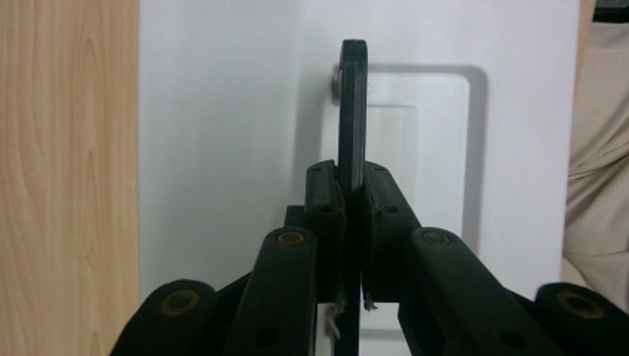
Could you tell me how far apart the surface at x=610, y=49 and the surface at x=83, y=77 really are? -> 475 millimetres.
In this image, is the surface at x=610, y=49 over 100 millimetres away from the camera? -> Yep.
distance camera the surface at x=83, y=77 -> 286 millimetres.
Find the distance between the surface at x=608, y=224 and the camera. -> 298 millimetres.
What is the distance between the camera and the surface at x=573, y=134? -> 305 millimetres.
